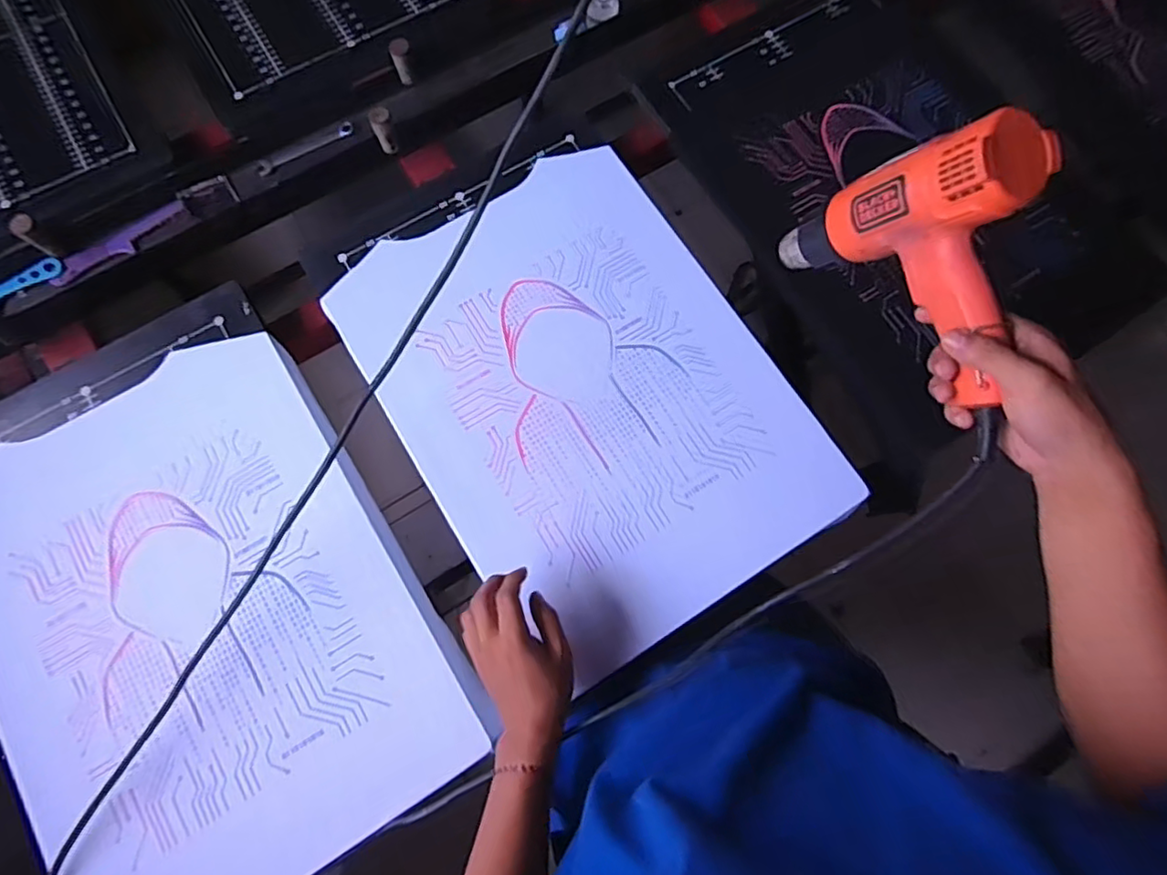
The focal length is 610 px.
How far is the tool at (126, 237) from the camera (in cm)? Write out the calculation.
Opposite edges: (50, 283), (185, 209)
True size parallel to the image plane ≈ 18.3 cm
Size in pixels = √((185 - 50)² + (283 - 209)²) = 154 px
Depth = focal length × true size / size in pixels = 610 × 18.3 / 154 = 72.5 cm
